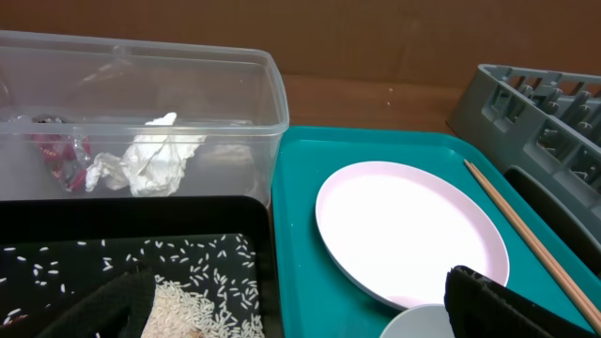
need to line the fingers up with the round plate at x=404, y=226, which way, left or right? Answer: Right, judging by the image.
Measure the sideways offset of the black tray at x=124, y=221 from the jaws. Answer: Maybe 14.9 centimetres left.
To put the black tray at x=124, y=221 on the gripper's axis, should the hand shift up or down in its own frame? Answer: Move the gripper down.
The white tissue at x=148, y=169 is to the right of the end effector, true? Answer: no
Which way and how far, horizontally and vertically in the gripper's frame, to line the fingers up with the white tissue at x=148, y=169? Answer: It's 12.9 centimetres left and 4.1 centimetres down.
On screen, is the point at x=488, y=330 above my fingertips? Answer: No.
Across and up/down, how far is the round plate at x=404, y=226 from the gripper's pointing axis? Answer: Move 10.8 centimetres right and 12.3 centimetres down.
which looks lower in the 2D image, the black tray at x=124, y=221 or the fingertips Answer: In the 2D image, the fingertips appear lower than the black tray at x=124, y=221.
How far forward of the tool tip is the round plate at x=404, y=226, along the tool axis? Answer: The round plate at x=404, y=226: 19.2 centimetres.
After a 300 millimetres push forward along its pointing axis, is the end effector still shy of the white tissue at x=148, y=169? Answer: no
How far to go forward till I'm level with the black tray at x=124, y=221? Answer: The black tray at x=124, y=221 is 13.9 centimetres ahead.
